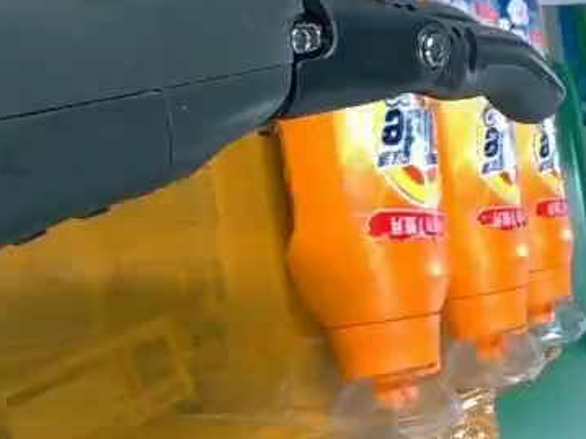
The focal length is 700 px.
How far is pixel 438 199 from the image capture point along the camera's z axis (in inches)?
13.34

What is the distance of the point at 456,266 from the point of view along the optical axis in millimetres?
389

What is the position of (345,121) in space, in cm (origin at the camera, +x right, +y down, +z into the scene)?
(2.4, -4.4, 31.9)

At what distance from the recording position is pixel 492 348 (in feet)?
1.313

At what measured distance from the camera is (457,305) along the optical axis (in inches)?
15.60

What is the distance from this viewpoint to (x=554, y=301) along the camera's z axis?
47.5 cm

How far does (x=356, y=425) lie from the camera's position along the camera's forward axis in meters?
0.334

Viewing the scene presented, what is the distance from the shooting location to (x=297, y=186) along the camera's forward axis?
32.9cm

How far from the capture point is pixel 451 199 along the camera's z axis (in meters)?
0.384

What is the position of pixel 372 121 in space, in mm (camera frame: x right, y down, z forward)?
(37, -44, 320)

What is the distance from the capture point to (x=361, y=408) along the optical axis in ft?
1.073
